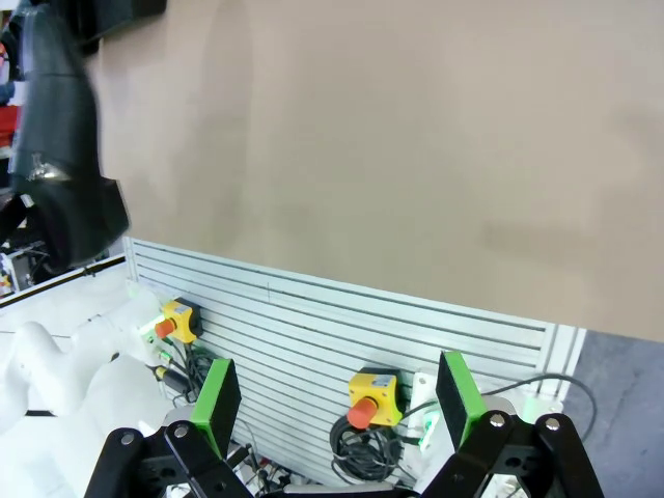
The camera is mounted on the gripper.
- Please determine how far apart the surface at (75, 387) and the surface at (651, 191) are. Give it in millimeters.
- Approximately 966 millimeters
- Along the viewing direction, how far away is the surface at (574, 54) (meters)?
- Approximately 0.237 meters
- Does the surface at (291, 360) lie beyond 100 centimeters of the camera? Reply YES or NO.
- NO
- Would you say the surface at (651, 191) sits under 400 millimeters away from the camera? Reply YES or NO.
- YES
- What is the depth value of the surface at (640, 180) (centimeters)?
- Approximately 23.9 centimeters
